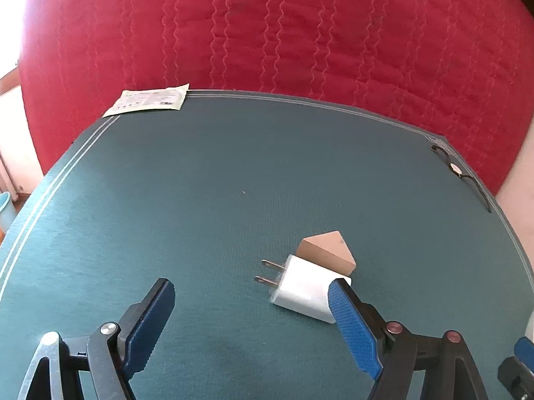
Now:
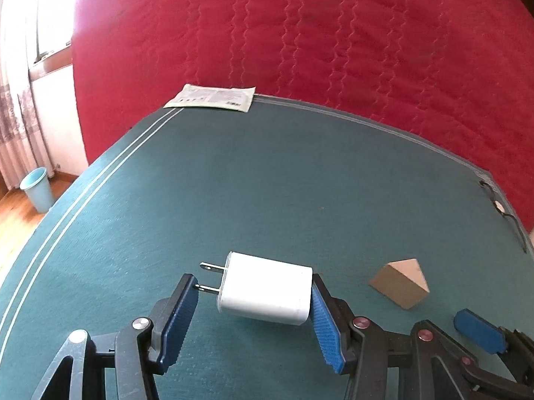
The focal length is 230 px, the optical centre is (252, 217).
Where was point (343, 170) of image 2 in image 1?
[271, 152]
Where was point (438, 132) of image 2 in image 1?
[382, 103]
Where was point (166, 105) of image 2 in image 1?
[105, 115]
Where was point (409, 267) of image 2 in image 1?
[330, 240]
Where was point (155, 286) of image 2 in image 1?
[94, 286]
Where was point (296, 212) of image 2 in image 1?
[218, 200]
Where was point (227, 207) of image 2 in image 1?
[153, 204]
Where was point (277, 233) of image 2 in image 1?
[199, 222]
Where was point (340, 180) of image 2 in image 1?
[267, 162]
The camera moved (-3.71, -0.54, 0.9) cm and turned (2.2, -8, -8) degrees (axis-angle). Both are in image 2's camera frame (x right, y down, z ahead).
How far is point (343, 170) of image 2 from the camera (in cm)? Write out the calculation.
Match in image 1: (271, 152)
Lens distortion: too large to triangulate
Depth ≈ 24.5 cm
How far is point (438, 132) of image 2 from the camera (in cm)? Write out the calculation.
Match in image 1: (382, 103)
Lens distortion: too large to triangulate
Depth ≈ 35.9 cm
